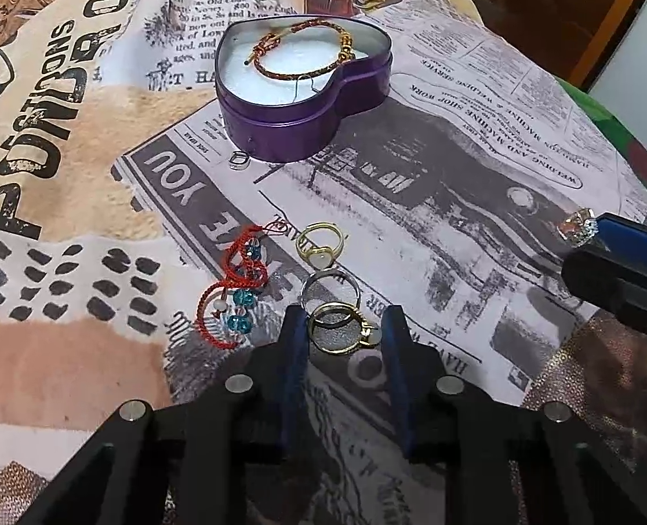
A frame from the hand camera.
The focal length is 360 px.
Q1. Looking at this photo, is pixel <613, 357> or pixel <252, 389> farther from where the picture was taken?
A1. pixel <613, 357>

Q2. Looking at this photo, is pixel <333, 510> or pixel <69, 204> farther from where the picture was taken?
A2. pixel <69, 204>

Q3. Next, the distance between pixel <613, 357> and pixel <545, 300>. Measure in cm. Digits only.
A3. 4.3

